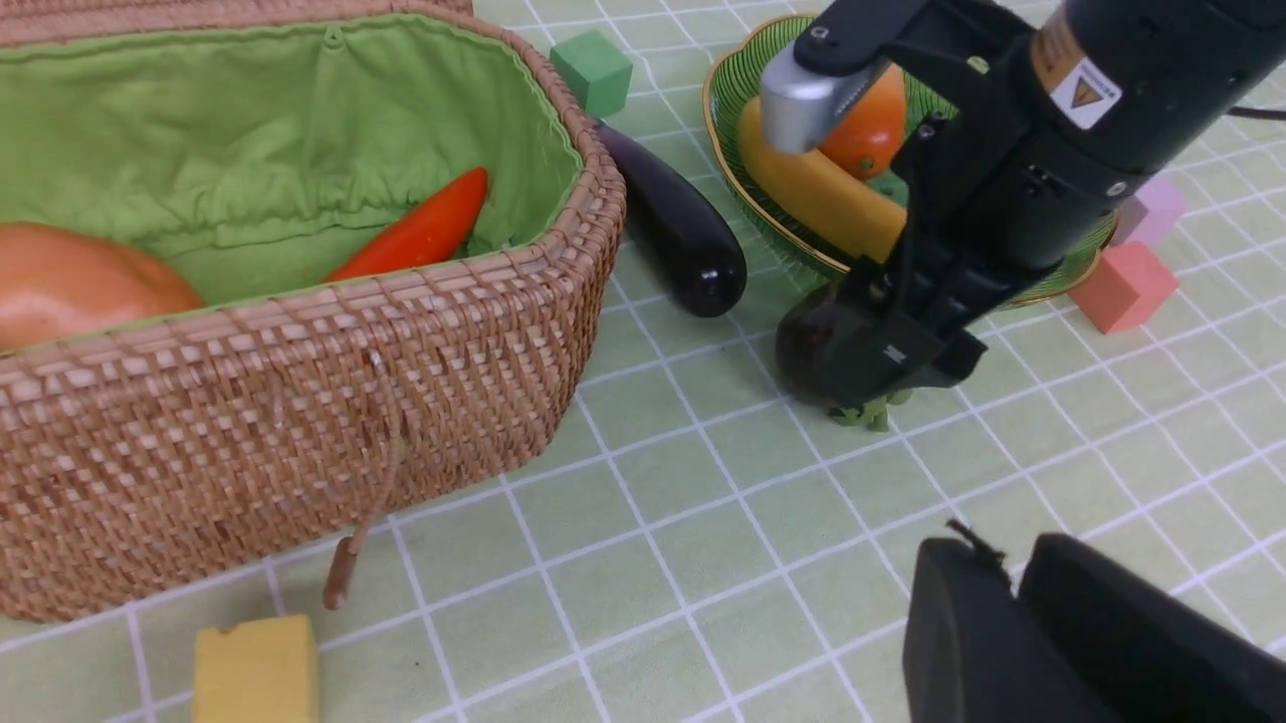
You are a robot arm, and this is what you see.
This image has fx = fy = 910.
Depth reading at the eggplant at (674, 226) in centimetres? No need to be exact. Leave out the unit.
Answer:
46
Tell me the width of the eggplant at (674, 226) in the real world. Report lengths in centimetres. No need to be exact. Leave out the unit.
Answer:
4
